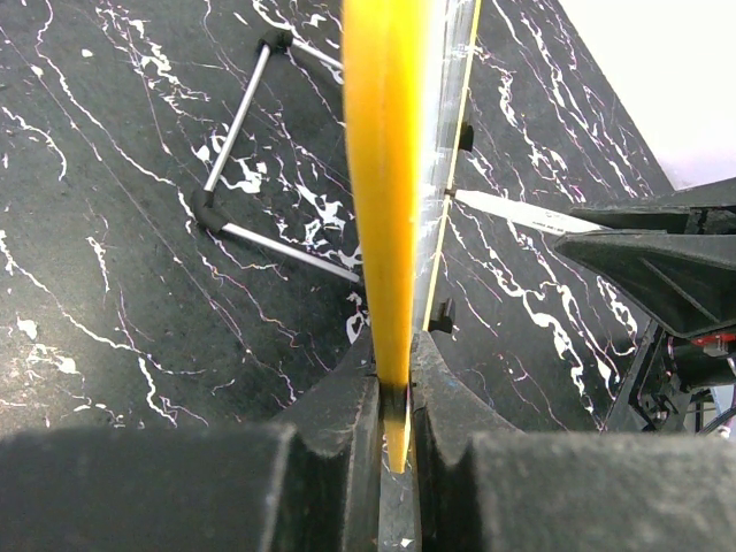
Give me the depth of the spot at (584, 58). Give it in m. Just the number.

0.601

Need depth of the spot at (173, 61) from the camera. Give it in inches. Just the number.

11.5

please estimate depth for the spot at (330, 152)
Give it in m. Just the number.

0.335

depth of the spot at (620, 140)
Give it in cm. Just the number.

58.8

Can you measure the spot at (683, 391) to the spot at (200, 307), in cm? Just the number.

47.7

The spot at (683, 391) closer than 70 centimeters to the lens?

Yes.

